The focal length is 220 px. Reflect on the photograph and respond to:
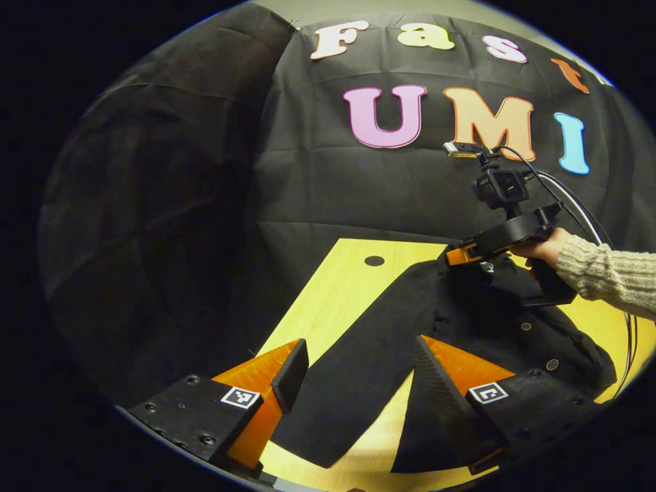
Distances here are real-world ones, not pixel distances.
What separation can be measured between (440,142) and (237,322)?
1.01 meters

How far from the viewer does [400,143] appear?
2.127ft

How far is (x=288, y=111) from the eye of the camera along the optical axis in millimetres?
720

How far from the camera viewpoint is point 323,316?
0.37 m

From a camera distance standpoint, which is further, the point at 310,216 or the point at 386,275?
the point at 310,216

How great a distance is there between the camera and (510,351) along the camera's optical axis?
0.20 metres

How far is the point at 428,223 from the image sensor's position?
0.71 meters

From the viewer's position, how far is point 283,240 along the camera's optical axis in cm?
91.1

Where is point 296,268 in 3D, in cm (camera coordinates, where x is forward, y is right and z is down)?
(94.9, -14.3, 11.4)

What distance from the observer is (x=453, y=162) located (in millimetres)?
588

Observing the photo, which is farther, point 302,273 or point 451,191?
point 302,273

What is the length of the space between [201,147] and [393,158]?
2.085 feet

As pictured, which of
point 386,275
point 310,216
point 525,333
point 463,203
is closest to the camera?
point 525,333

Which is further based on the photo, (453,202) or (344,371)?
(453,202)

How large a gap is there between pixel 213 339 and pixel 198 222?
397mm

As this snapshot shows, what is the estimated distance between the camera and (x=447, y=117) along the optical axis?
0.52 m

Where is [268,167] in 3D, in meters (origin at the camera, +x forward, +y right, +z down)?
(0.813, -0.252, -0.365)

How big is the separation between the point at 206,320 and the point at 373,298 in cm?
49.9

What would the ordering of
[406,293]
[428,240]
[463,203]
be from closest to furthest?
[406,293], [463,203], [428,240]

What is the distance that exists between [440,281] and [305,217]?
60.2 cm

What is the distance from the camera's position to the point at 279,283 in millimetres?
991

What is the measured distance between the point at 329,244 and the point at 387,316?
22.16 inches

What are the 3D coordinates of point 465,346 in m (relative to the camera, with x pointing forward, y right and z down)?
(0.243, 0.202, 0.176)
